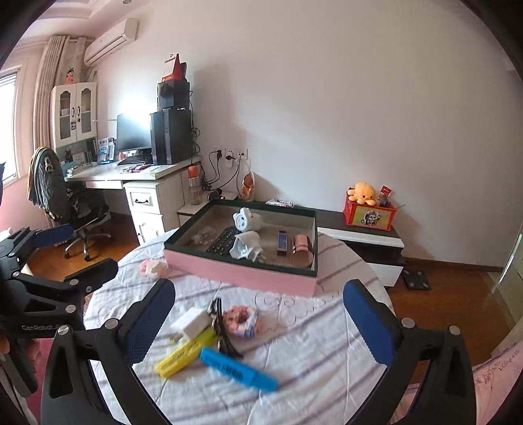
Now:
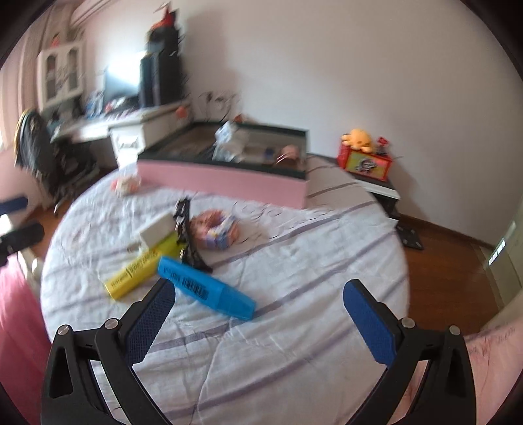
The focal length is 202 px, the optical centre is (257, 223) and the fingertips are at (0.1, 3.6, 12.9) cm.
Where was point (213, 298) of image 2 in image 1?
[246, 380]
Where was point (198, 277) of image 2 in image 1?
[234, 364]
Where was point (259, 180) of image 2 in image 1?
[275, 277]
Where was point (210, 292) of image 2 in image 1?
[245, 376]
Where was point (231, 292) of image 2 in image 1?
[260, 375]
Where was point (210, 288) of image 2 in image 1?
[244, 373]
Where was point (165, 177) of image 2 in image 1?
[191, 267]
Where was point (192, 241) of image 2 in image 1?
[225, 334]
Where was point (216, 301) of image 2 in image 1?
[249, 381]
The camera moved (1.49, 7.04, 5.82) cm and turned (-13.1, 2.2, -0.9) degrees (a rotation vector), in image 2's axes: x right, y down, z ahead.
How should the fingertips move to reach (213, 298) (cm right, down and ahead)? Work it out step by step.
Match in image 1: (246, 380)
Lens distortion: noticeable, but triangulation still works here
Corrected for the turn = (246, 380) rotated by (13.1, -2.2, 0.9) degrees = (238, 316)
Disparity in x = 238 - 213 = 25 px
Pixels from centre = 238 - 257 = -19 px
Depth = (focal length · move right - pixels from centre · move ahead) / disparity = (202 · 1.49 - (-19) · 5.82) / 25 = (300.98 - (-110.58)) / 25 = 411.56 / 25 = 16.5 cm
Right of the camera ≈ -3.9 cm
Down from the camera ≈ 6.5 cm
Offset = (right, down, depth) - fingertips = (-3.9, 6.5, 16.5) - (0.1, 3.6, 12.9) = (-4.0, 2.9, 3.6) cm
Would closing now pinch that exact spot? no
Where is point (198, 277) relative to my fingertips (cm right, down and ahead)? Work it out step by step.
Match in image 1: (234, 364)
Lens distortion: too large to triangulate
Depth by eye ≈ 16.6 cm
Right of the camera ≈ -5.1 cm
Down from the camera ≈ 4.6 cm
Offset = (right, down, depth) - fingertips = (-5.1, 4.6, 16.6) - (0.1, 3.6, 12.9) = (-5.2, 1.0, 3.7) cm
Would closing now pinch that exact spot? no
